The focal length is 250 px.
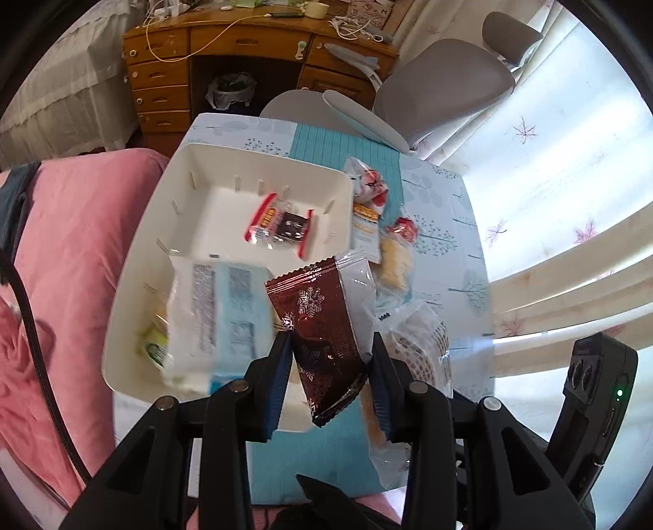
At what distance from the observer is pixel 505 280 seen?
0.432 metres

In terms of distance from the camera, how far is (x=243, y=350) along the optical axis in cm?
25.3

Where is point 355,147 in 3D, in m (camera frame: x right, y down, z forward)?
(0.064, -0.272, 0.478)

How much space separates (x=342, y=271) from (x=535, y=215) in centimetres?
49.9

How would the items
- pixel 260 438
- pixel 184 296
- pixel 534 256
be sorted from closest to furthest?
pixel 260 438
pixel 184 296
pixel 534 256

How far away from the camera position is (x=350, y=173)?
0.383m

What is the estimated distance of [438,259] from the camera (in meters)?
0.448

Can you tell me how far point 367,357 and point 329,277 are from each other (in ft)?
0.127

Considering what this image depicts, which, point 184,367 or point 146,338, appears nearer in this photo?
point 184,367

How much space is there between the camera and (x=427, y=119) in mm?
528

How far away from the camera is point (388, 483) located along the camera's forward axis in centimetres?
12.5

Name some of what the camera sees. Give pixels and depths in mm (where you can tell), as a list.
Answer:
- brown foil packet [323, 326]: 105 mm
- white bin [135, 285]: 233 mm
- big white-and-blue pack [216, 314]: 253 mm
- small red-edged clear packet [282, 228]
- pink blanket [82, 245]

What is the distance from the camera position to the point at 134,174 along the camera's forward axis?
449 millimetres

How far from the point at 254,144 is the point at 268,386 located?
451mm

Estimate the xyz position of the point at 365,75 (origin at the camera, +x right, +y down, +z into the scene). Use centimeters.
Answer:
(17.0, -84.7, 79.6)

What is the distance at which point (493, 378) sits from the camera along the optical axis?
407mm
